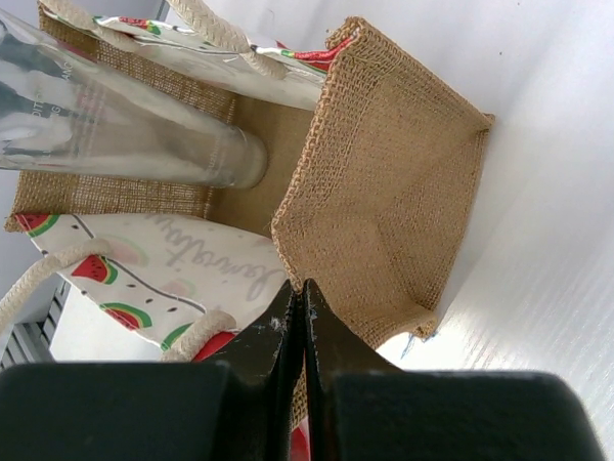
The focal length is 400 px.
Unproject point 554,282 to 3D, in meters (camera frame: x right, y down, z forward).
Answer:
(0.131, 0.027, 0.209)

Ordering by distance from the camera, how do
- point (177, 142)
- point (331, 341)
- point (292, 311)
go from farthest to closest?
point (177, 142), point (292, 311), point (331, 341)

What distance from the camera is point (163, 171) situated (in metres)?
0.27

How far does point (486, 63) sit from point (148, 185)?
0.24 m

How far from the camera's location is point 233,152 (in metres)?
0.30

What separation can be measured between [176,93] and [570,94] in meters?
0.25

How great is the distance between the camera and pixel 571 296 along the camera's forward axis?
0.20 meters

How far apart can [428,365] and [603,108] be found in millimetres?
170

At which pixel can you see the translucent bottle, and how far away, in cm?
(117, 130), 23.1 cm

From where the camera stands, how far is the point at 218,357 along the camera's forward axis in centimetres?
8.1

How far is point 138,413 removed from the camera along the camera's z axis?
0.104 feet

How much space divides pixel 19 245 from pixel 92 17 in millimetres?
456

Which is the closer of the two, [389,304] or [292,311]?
[292,311]

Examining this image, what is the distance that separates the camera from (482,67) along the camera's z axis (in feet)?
0.77

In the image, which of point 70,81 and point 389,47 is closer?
point 389,47

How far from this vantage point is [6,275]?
537 millimetres

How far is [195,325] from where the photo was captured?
0.564 feet

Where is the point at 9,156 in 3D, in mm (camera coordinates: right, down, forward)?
(-148, -37, 199)
